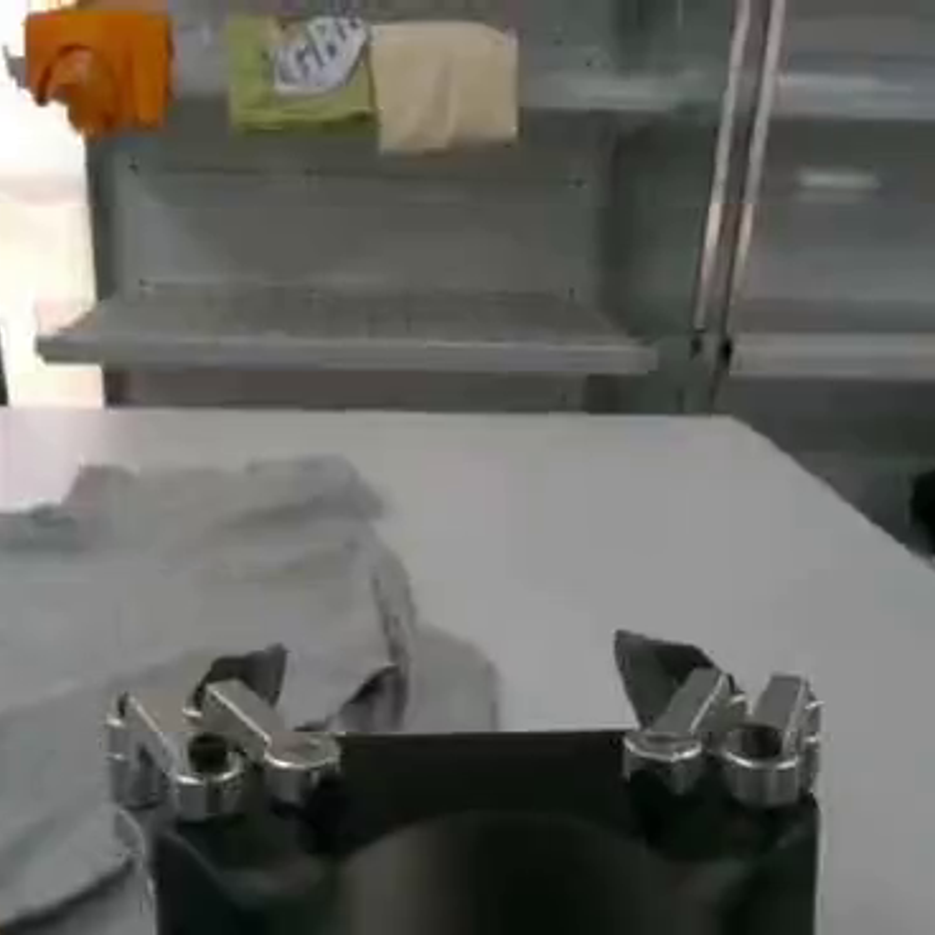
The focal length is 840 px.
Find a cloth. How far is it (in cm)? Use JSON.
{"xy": [440, 62], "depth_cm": 109.6}
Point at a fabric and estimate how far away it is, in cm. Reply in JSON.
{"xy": [283, 97], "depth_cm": 109.0}
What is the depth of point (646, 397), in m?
1.32
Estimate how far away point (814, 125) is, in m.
1.48
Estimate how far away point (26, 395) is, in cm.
178.7
